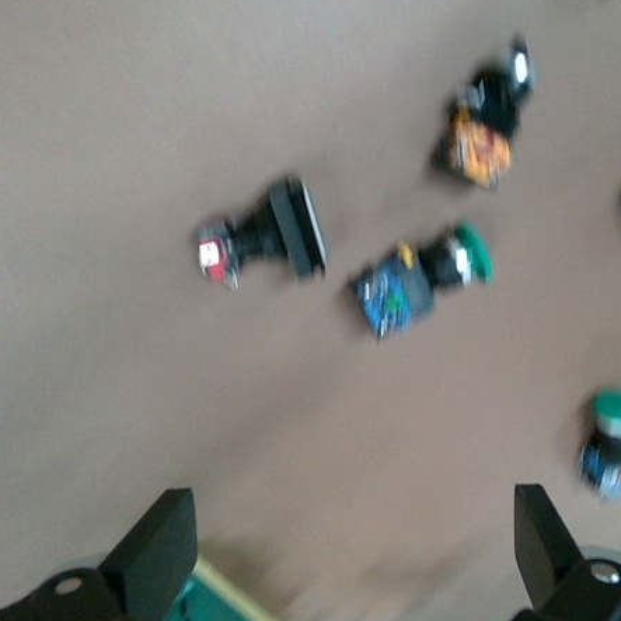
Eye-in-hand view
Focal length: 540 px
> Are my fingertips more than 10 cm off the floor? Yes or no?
yes
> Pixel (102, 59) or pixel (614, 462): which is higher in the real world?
Pixel (614, 462) is higher.
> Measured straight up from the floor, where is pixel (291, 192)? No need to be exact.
It's 3 cm up.
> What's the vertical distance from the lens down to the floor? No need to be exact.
It's 30 cm up.
